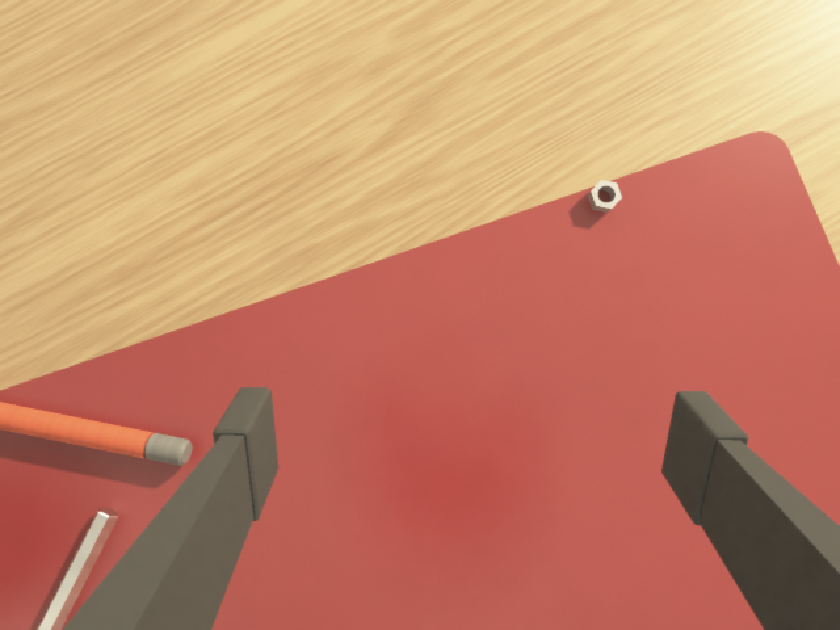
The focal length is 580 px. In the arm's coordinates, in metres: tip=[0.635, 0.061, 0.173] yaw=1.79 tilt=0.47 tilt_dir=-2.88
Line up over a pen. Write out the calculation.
Pen: pixel (95, 435)
Going straight down, the gripper lands at: (456, 407)
Offset right in the image ≈ -0.122 m
Offset up in the image ≈ -0.010 m
Image right, in the arm's axes = (cos(yaw), sin(yaw)) = (cos(1.79), sin(1.79)) = (-0.217, 0.976)
Image up, in the arm's axes = (-sin(yaw), cos(yaw)) = (-0.976, -0.217)
Move = offset right · image right + offset up · image up = -0.122 · (-0.217, 0.976) + (-0.010) · (-0.976, -0.217) = (0.036, -0.117) m
Target = tip + move = (0.635, 0.061) + (0.036, -0.117) = (0.671, -0.056) m
Distance to move = √(0.036² + (-0.117)²) = 0.122 m
Lined up before the move (within 0.02 m)? 0.122 ≥ 0.02, so no
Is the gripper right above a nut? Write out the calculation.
Nut: pixel (608, 188)
Going straight down, the gripper lands at: (456, 407)
Offset right in the image ≈ 0.054 m
Offset up in the image ≈ 0.078 m
Image right, in the arm's axes = (cos(yaw), sin(yaw)) = (cos(1.79), sin(1.79)) = (-0.217, 0.976)
Image up, in the arm's axes = (-sin(yaw), cos(yaw)) = (-0.976, -0.217)
Move = offset right · image right + offset up · image up = 0.054 · (-0.217, 0.976) + 0.078 · (-0.976, -0.217) = (-0.088, 0.036) m
Target = tip + move = (0.635, 0.061) + (-0.088, 0.036) = (0.547, 0.097) m
Distance to move = √((-0.088)² + 0.036²) = 0.095 m
Lined up (within 0.02 m)? 0.095 ≥ 0.02, so no
